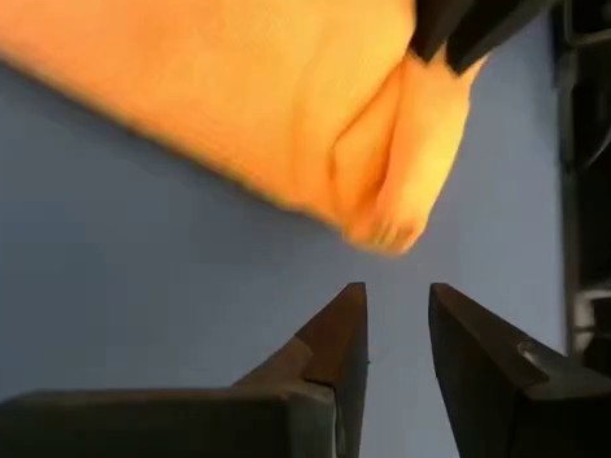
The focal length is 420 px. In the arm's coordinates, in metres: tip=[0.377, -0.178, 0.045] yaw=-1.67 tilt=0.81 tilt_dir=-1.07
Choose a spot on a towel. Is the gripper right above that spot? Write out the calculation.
Towel: pixel (275, 83)
Going straight down, the gripper lands at: (302, 294)
Gap right in the image ≈ -0.014 m
Gap up in the image ≈ 0.068 m
Image right, in the arm's axes = (cos(yaw), sin(yaw)) = (cos(-1.67), sin(-1.67)) = (-0.099, -0.995)
Image up, in the arm's axes = (-sin(yaw), cos(yaw)) = (0.995, -0.099)
Move = gap right × image right + gap up × image up = -0.014 × (-0.099, -0.995) + 0.068 × (0.995, -0.099) = (0.069, 0.007) m
Target = tip + move = (0.377, -0.178) + (0.069, 0.007) = (0.446, -0.171) m
Distance to move = √(0.069² + 0.007²) = 0.069 m
Lined up (within 0.02 m)? 0.069 ≥ 0.02, so no
